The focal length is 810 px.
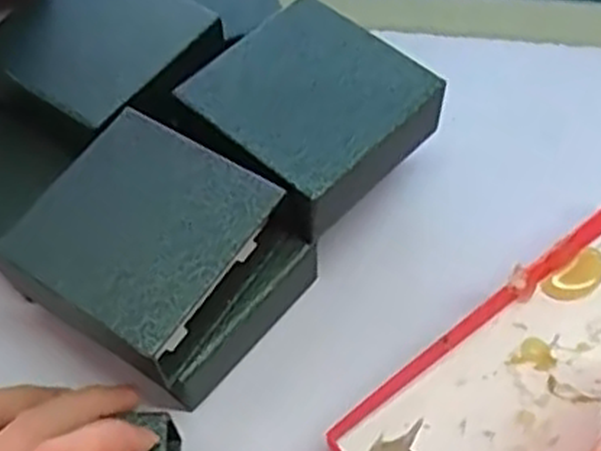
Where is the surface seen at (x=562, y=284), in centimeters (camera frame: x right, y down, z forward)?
(12.0, 2.7, 37.9)

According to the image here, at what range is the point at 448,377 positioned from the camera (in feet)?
1.187

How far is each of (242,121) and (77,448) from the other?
6.27 inches

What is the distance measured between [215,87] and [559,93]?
0.199 meters

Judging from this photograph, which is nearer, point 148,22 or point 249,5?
point 148,22

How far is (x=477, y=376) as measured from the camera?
14.27 inches

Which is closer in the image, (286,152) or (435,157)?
(286,152)

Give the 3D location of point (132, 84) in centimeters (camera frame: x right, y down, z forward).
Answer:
(-8.0, -6.7, 38.3)

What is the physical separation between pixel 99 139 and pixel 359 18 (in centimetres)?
19.0

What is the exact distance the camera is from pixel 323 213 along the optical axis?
14.33 inches

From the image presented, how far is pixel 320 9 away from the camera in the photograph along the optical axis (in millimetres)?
400

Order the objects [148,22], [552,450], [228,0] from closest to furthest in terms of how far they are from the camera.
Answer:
[552,450] → [148,22] → [228,0]

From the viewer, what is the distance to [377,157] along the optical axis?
14.62 inches

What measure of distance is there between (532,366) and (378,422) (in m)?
0.073

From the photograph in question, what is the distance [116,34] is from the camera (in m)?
0.395

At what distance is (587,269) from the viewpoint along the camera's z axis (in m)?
0.382

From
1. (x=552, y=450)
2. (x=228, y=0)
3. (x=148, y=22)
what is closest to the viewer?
(x=552, y=450)

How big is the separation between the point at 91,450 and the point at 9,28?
23.1 cm

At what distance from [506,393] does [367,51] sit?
0.548 ft

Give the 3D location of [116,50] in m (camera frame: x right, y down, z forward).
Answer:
(-0.089, -0.085, 0.390)

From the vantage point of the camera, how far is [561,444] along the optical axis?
1.151 feet

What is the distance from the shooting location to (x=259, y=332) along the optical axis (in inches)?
15.11

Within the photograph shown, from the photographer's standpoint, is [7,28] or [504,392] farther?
[7,28]
